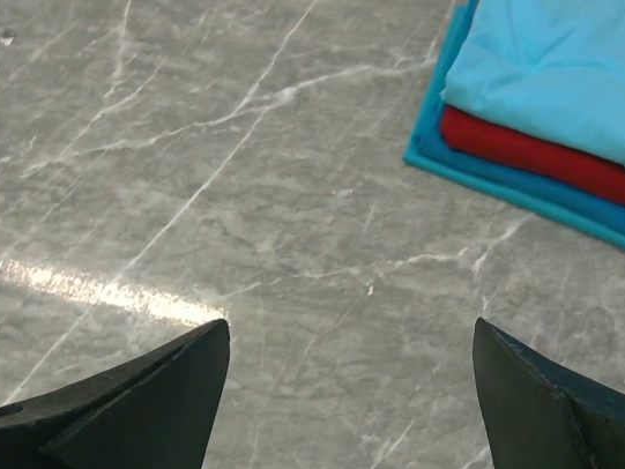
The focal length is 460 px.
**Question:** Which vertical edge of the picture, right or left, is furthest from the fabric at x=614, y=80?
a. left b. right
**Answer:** a.

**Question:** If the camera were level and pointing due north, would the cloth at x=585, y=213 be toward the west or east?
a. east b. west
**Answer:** a.

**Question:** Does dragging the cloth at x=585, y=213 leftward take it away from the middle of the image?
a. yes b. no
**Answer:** b.

